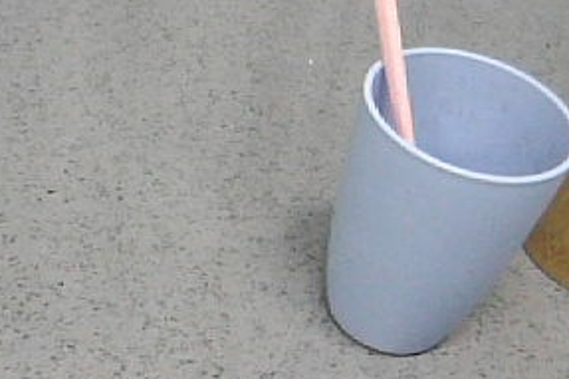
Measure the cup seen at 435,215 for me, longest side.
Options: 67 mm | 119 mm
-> 119 mm
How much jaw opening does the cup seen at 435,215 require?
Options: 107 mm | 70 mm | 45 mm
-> 70 mm
